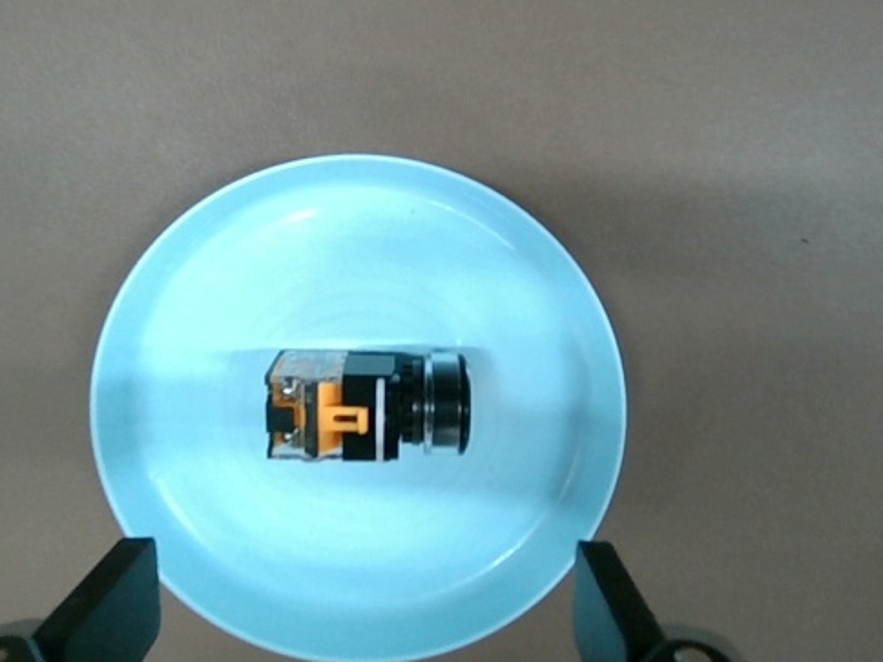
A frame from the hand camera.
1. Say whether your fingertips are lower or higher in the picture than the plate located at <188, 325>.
lower
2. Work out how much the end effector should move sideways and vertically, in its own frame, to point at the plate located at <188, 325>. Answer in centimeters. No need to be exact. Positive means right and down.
[-7, -5]
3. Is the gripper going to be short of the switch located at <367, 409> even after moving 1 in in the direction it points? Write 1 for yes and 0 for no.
1
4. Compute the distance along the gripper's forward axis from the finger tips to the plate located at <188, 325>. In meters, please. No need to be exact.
0.09
